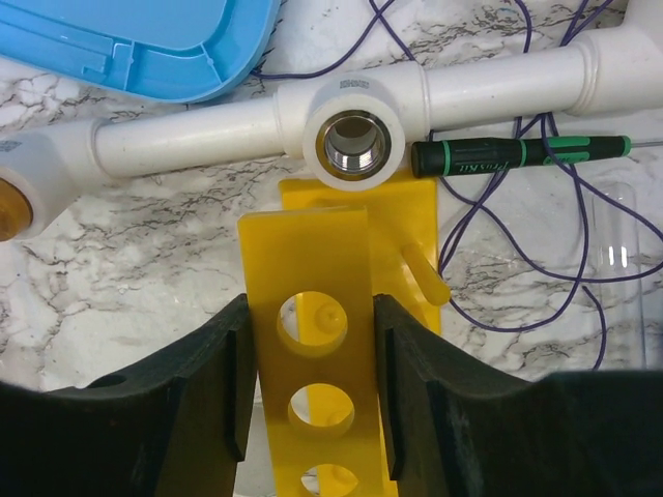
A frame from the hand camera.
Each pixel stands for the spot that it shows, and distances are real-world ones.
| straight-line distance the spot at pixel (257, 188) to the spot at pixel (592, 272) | 7 inches |
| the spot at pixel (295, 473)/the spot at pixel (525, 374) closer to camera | the spot at pixel (295, 473) |
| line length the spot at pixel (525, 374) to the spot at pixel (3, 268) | 12 inches |
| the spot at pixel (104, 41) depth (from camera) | 8 inches |
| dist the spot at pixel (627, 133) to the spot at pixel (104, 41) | 10 inches |
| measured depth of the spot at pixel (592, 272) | 8 inches |
